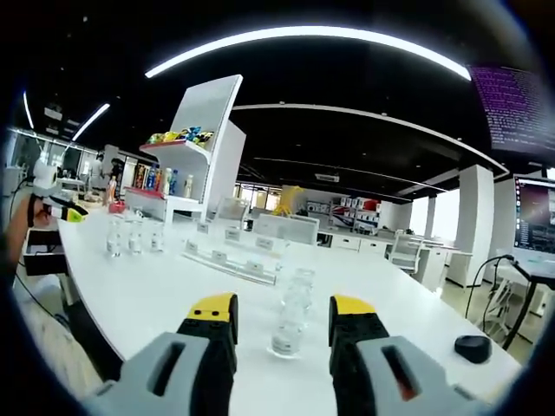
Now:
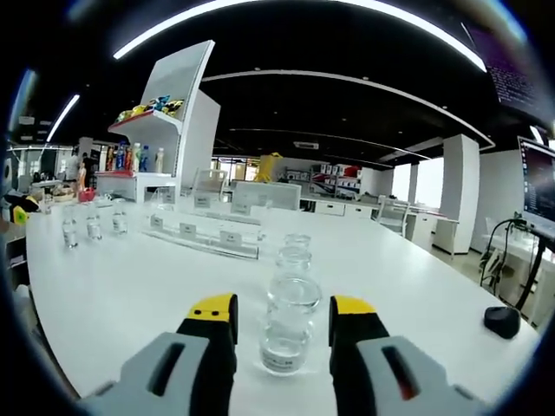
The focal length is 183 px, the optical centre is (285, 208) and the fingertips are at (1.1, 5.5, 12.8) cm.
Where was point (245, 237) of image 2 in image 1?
[266, 267]
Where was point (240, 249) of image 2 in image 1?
[261, 276]
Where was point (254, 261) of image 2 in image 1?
[271, 286]
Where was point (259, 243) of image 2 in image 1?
[277, 272]
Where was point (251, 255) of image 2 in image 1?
[269, 281]
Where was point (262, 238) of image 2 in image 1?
[279, 269]
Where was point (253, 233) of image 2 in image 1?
[273, 264]
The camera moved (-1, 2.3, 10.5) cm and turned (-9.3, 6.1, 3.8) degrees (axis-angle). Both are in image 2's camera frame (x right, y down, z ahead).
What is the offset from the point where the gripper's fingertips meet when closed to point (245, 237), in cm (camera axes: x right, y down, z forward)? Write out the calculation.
Same point in image 1: (266, 267)
Lens distortion: small
Corrected for the turn = (266, 267) rotated by (9.3, -6.1, -3.8) degrees = (250, 238)
Disparity in x = 250 - 245 = 5 px, too small to triangulate
Depth by eye ≈ 37.5 cm
Right of the camera = (x - centre x) × depth / focal length = (245 - 285) × 37.5 / 183 = -8.2 cm
Down from the camera = (y - centre y) × depth / focal length = (237 - 208) × 37.5 / 183 = 5.9 cm
Offset = (right, down, depth) - fingertips = (-8.2, 5.9, 37.5) - (1.1, 5.5, 12.8) = (-9.3, 0.4, 24.7) cm
If I closed now, would that point be between the fingertips? no
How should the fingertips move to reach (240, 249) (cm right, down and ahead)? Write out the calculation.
Same point in image 1: (261, 276)
Lens distortion: small
Corrected for the turn = (261, 276) rotated by (9.3, -6.1, -3.8) degrees = (246, 247)
Disparity in x = 246 - 240 = 6 px, too small to triangulate
Depth by eye ≈ 36.9 cm
Right of the camera ≈ -9.3 cm
Down from the camera ≈ 8.5 cm
Offset = (right, down, depth) - fingertips = (-9.3, 8.5, 36.9) - (1.1, 5.5, 12.8) = (-10.4, 3.0, 24.1) cm
If I closed now, would that point be between the fingertips? no
